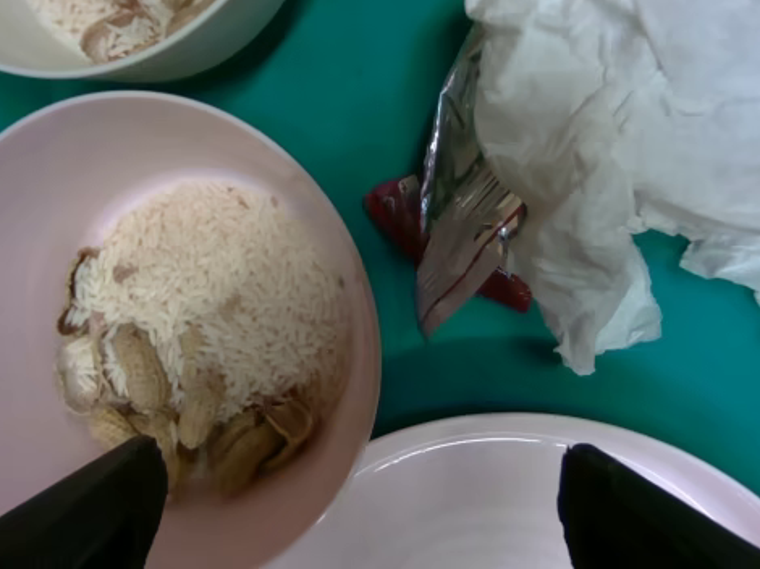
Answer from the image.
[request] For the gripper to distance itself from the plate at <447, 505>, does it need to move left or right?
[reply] Left
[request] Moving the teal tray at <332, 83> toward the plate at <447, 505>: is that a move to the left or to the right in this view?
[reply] Right
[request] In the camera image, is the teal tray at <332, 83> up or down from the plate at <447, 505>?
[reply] Up
